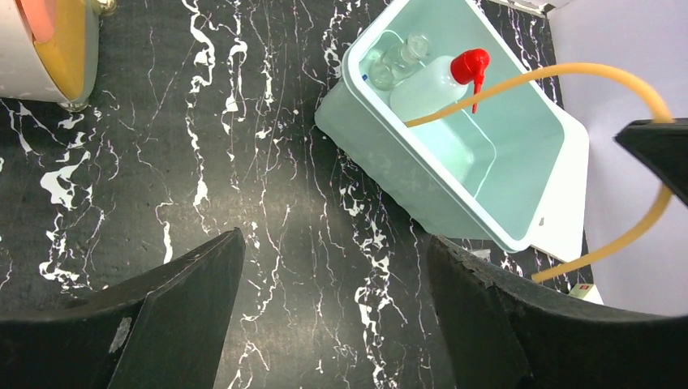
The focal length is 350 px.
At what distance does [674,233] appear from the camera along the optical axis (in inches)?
23.69

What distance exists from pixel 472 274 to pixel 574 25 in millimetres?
883

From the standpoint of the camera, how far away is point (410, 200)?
455 millimetres

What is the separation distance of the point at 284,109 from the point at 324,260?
0.195 m

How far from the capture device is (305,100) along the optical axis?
0.454 m

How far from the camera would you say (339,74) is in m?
0.484

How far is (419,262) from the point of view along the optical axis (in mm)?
501

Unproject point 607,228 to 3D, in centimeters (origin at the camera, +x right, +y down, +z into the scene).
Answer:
(53.1, 5.9, 68.3)

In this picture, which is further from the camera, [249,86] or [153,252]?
[249,86]

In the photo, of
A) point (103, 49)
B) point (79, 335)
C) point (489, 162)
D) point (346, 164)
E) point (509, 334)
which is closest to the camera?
point (79, 335)

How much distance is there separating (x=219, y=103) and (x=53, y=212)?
0.195m

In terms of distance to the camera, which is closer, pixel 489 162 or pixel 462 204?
pixel 462 204

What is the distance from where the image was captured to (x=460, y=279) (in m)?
0.108

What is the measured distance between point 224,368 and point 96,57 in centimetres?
33.0

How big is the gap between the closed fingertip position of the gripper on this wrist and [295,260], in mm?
279

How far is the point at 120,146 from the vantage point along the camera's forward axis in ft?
1.155

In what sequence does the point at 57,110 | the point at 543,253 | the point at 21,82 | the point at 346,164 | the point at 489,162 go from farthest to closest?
the point at 543,253 > the point at 489,162 > the point at 346,164 > the point at 57,110 > the point at 21,82

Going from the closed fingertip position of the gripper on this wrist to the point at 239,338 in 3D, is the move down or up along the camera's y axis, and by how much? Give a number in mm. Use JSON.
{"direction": "down", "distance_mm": 135}

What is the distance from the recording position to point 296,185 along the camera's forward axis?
43.3cm

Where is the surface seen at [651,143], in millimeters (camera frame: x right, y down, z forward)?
(188, -33, 208)

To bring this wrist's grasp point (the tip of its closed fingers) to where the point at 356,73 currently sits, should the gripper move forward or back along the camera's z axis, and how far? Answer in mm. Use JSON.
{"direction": "forward", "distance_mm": 168}

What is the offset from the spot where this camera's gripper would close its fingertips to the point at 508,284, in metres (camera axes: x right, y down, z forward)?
(0.045, 0.004, -0.062)

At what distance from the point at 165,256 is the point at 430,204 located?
0.301 metres

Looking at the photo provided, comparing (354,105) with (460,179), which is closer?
(354,105)

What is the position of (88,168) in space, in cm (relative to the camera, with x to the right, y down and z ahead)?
(-24.2, -2.9, 33.7)

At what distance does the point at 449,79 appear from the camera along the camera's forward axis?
42.3 cm

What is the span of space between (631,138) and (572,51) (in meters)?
0.676
